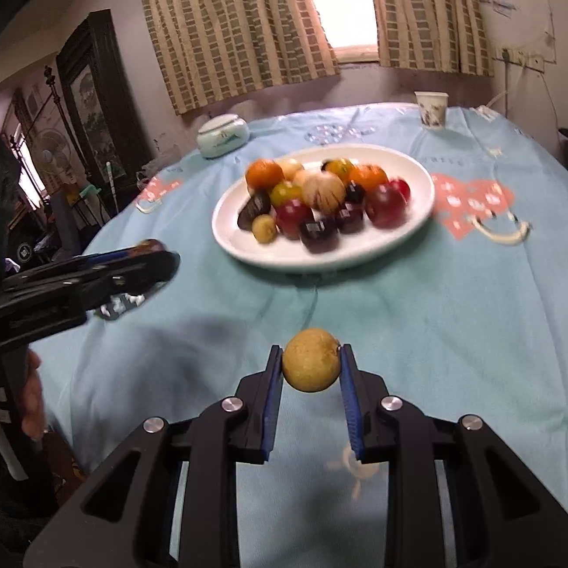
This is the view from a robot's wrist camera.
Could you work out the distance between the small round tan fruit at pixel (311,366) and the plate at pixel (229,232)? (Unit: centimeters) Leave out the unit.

23.0

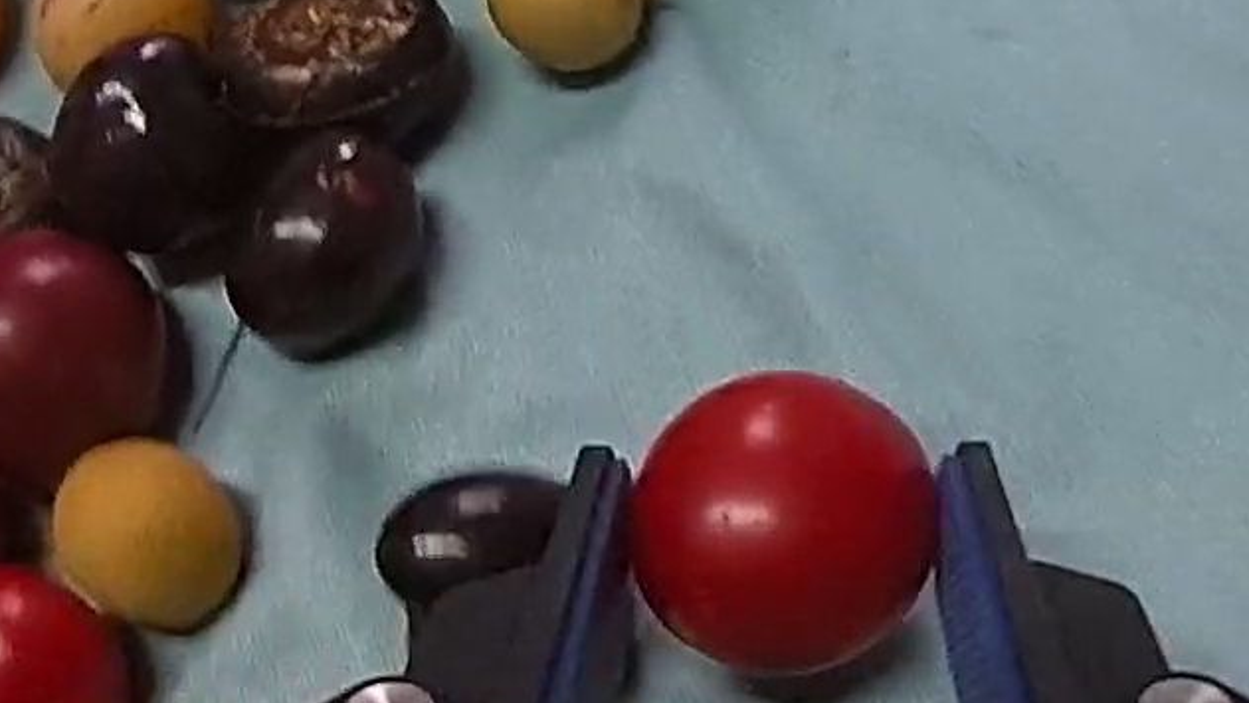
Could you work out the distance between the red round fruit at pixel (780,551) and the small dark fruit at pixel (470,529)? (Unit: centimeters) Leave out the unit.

4.8

